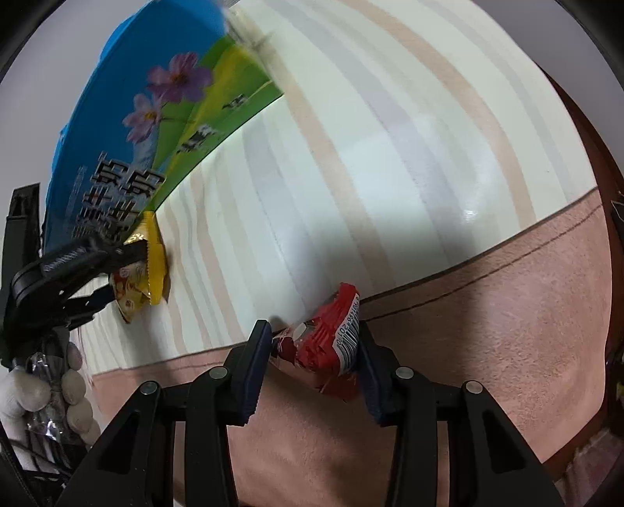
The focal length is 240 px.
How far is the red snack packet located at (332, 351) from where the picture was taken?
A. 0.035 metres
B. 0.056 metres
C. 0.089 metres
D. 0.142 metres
C. 0.089 metres
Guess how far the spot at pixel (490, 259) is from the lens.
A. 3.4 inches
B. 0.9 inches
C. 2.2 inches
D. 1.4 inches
A. 3.4 inches
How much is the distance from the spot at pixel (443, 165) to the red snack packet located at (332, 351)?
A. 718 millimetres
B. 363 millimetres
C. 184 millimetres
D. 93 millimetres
D. 93 millimetres
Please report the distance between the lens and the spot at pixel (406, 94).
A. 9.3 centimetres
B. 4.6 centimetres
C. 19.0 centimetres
A. 9.3 centimetres
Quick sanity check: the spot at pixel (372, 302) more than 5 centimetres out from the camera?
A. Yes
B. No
A. Yes
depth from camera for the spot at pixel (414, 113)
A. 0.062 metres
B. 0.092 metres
B. 0.092 metres
